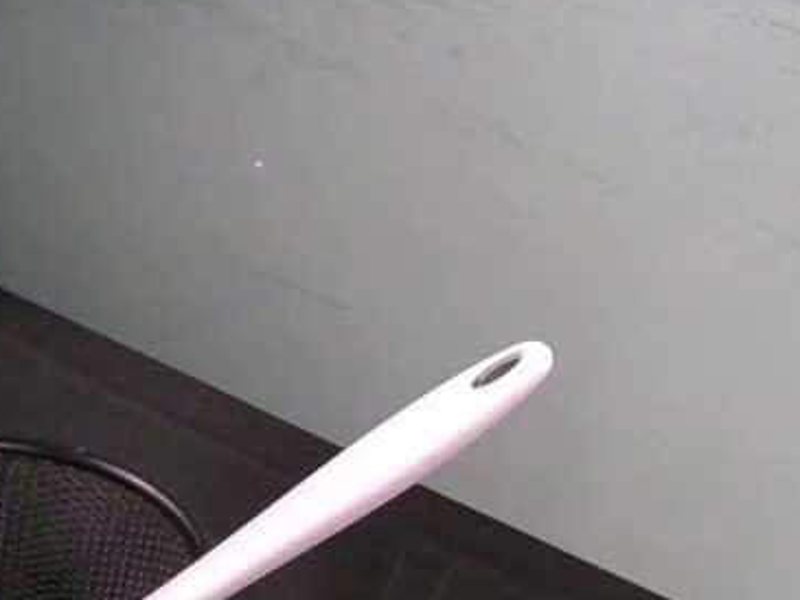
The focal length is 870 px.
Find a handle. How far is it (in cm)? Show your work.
Position in the image: (448, 417)
Edge pixels: (268, 508), (299, 553)
Span in the image = sqrt((299 - 268)^2 + (553 - 508)^2) = 55 px
Actual span: about 1.0 cm
Depth = focal length * actual span / span in the image = 870 * 1.0 / 55 = 15.8 cm
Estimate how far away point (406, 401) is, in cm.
77.7
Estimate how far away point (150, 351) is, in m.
0.844
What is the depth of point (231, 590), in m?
0.159
